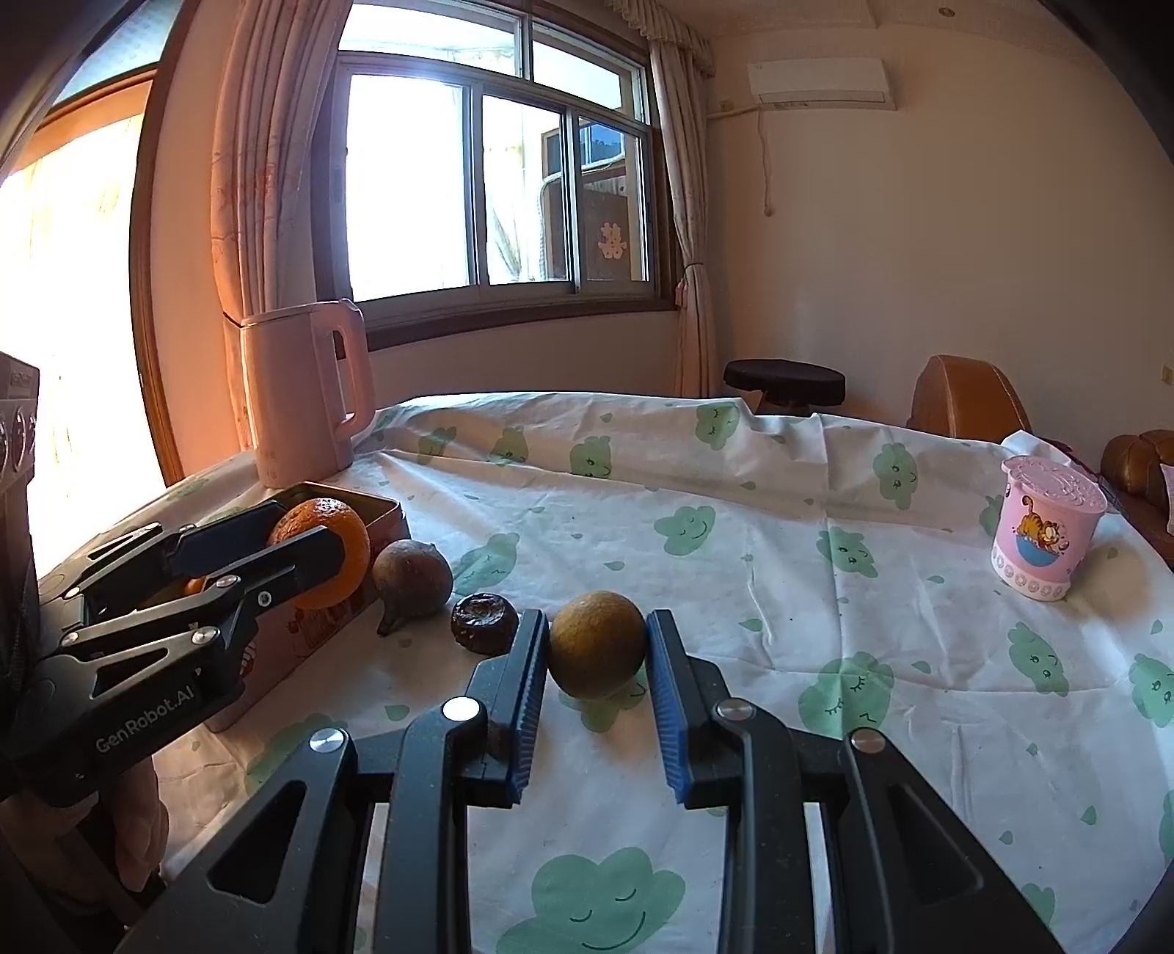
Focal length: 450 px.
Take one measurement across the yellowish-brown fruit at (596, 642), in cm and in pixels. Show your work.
Actual size ≈ 2.8 cm
Opposite edges: (592, 591), (601, 699)
Size in pixels = √((601 − 592)² + (699 − 591)²) = 108 px
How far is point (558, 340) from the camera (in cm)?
171.5
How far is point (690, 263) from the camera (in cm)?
208.4
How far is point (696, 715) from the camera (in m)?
0.074
